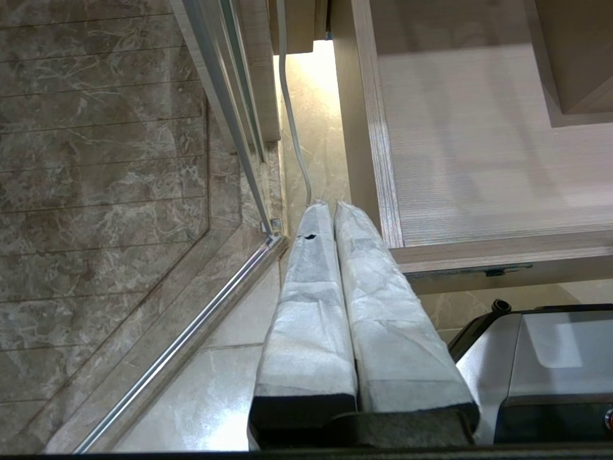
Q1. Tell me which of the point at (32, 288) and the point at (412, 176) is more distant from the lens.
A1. The point at (32, 288)

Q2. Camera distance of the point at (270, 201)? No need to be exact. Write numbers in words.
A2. Sixty-eight centimetres

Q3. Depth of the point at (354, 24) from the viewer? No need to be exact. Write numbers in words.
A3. Thirty-eight centimetres

